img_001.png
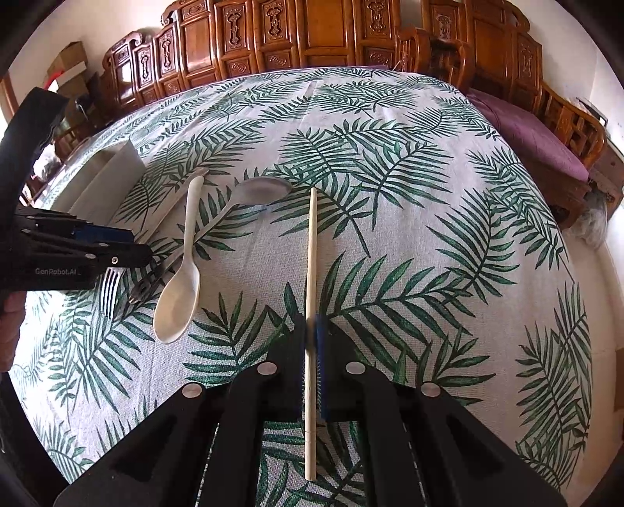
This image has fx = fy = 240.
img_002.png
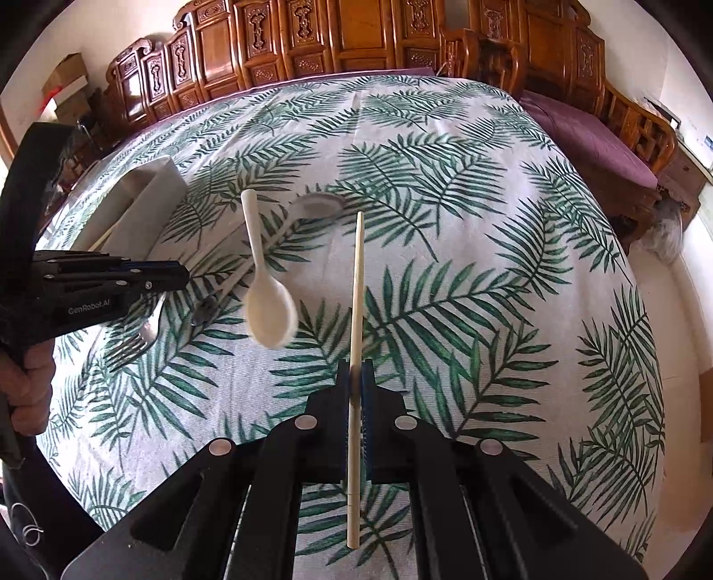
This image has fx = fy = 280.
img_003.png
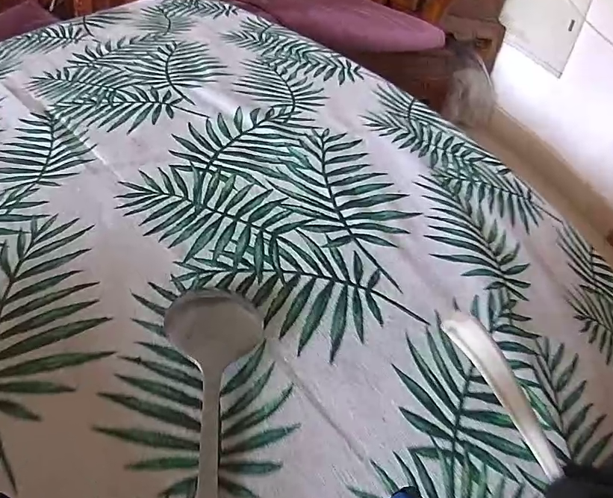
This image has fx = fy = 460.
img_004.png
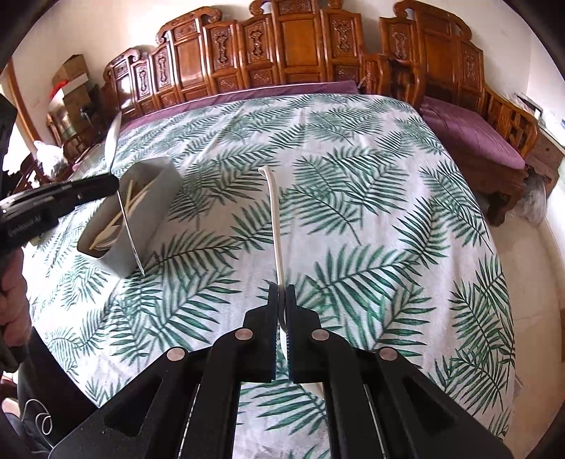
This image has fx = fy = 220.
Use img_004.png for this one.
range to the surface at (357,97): 48.8 cm
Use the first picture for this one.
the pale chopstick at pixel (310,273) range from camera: 14.2 cm
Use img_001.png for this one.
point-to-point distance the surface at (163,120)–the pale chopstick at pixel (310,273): 50.1 cm
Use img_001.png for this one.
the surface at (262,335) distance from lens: 12.7 cm
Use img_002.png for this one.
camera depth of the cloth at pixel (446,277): 17.9 cm
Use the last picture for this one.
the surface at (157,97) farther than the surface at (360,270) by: 93.1 cm
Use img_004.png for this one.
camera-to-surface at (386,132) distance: 36.9 cm
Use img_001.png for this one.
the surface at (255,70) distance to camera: 90.5 cm
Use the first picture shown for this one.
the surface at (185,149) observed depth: 25.9 cm
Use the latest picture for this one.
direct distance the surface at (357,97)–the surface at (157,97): 143.3 cm
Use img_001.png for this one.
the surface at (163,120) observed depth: 37.5 cm
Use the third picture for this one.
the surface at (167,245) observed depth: 22.8 cm
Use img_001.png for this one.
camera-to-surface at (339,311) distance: 13.1 cm
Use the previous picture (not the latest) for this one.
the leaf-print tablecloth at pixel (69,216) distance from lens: 23.1 cm
